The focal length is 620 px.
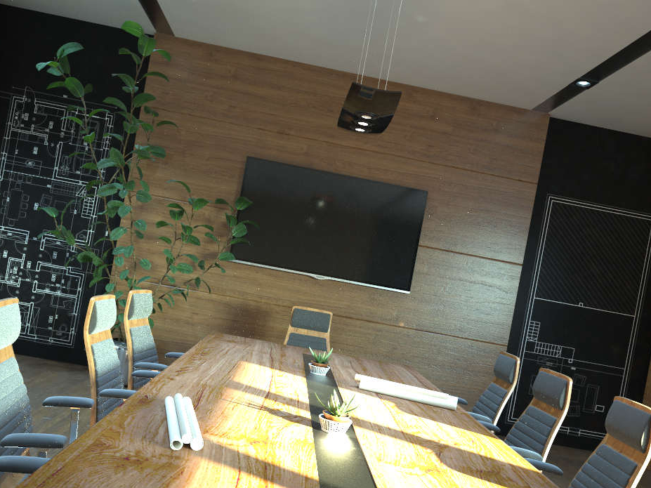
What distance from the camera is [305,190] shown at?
685cm

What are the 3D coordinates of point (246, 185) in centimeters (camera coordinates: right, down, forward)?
(-85, -64, 682)

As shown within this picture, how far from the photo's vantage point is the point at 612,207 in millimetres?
7214

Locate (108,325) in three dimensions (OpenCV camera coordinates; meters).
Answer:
(-1.25, 0.47, 3.58)

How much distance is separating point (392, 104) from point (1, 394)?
2.65 m

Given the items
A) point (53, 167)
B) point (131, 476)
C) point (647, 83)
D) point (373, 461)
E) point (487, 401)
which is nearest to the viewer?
point (131, 476)

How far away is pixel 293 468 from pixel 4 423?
1206 millimetres

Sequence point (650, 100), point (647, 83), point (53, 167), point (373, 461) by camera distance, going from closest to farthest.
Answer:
point (373, 461), point (647, 83), point (650, 100), point (53, 167)

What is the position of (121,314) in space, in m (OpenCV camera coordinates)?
(-2.00, 0.69, 6.07)

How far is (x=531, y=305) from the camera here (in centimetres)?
712

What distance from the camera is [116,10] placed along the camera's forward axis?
6.46 m

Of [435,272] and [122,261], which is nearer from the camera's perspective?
[122,261]

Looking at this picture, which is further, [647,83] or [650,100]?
[650,100]

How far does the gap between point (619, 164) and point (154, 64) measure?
17.6ft

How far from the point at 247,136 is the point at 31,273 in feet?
9.16

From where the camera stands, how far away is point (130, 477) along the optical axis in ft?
5.69

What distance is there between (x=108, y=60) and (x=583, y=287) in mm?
5927

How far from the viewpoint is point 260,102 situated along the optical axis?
6941mm

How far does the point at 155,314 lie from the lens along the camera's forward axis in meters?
6.78

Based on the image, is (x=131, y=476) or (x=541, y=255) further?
(x=541, y=255)

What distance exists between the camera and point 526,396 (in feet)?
23.2

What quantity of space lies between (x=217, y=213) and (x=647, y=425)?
4.99 m

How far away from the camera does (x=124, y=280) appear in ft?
22.3
